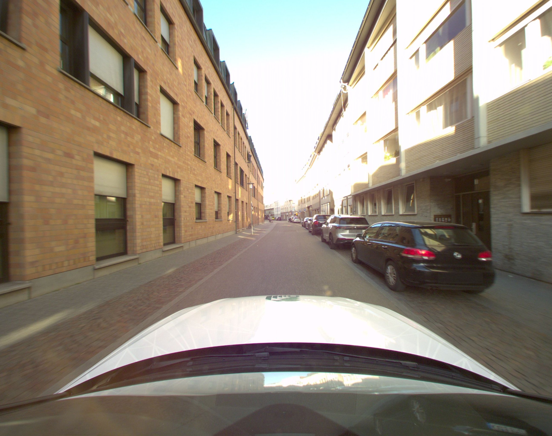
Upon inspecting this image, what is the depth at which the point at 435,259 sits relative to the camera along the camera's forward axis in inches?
149

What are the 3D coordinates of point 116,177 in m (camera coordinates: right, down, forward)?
(-5.46, -1.29, 6.90)

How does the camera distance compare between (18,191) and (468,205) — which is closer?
(18,191)

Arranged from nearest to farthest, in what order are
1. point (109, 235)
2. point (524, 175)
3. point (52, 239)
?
1. point (52, 239)
2. point (524, 175)
3. point (109, 235)

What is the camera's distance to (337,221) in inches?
370

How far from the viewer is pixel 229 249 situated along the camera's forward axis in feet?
33.3

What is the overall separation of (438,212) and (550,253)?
397cm

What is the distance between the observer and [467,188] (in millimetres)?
8990

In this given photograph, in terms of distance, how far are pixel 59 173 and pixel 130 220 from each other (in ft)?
8.73

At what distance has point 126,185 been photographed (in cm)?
728

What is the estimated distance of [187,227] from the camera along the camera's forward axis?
10.8m

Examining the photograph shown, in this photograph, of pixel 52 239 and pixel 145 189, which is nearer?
pixel 52 239

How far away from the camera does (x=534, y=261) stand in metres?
4.80

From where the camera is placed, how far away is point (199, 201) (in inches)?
507

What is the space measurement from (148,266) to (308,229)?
17.8 metres

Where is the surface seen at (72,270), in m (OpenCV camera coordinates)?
(-5.20, 1.34, 5.18)

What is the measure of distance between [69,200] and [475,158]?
1087 cm

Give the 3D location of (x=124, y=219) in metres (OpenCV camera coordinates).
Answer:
(-5.47, 0.08, 7.25)

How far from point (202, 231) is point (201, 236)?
0.30 metres

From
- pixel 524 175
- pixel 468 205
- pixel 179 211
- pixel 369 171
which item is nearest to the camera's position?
pixel 524 175

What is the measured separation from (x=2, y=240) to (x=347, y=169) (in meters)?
19.0

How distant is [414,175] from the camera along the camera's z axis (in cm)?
837

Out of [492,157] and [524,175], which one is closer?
[524,175]
